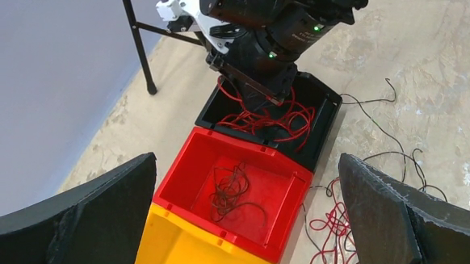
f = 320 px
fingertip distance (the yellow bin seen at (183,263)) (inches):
14.3
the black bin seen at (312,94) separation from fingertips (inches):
12.8
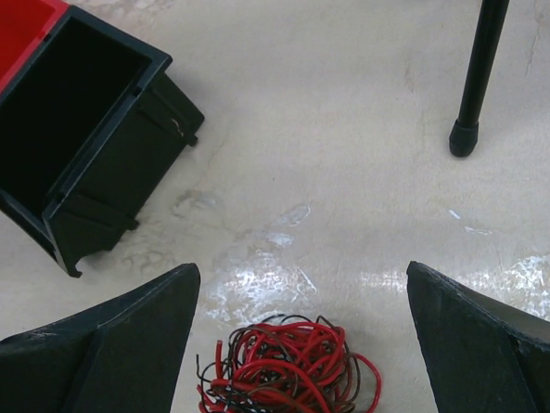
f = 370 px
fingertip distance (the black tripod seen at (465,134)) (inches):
6.6
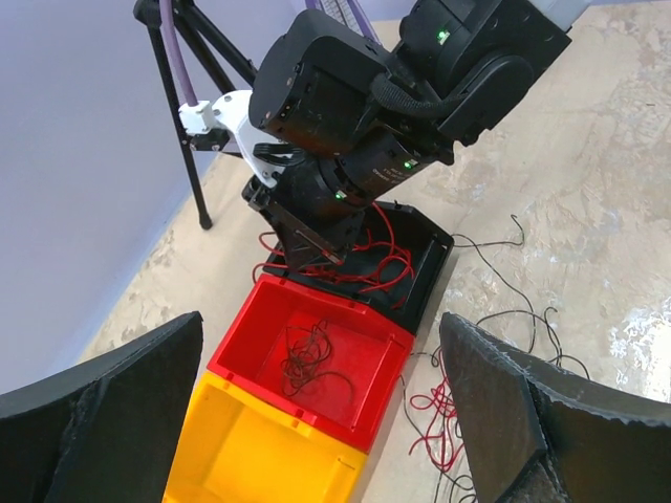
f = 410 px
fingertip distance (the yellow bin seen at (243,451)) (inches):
14.4
